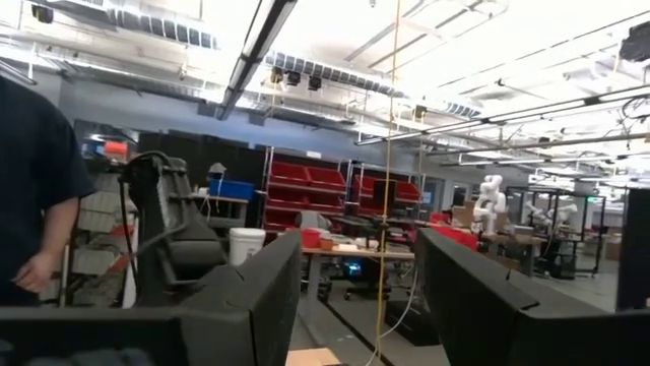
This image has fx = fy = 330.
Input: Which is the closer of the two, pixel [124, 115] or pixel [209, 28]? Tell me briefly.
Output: Of pixel [124, 115] and pixel [209, 28], the one in front from the camera's view is pixel [209, 28].
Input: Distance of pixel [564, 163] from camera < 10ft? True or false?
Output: False
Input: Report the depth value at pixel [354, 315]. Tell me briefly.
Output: The estimated depth of pixel [354, 315] from the camera is 10.6ft.
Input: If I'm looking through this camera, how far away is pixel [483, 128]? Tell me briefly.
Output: In camera coordinates, pixel [483, 128] has a depth of 16.2ft.
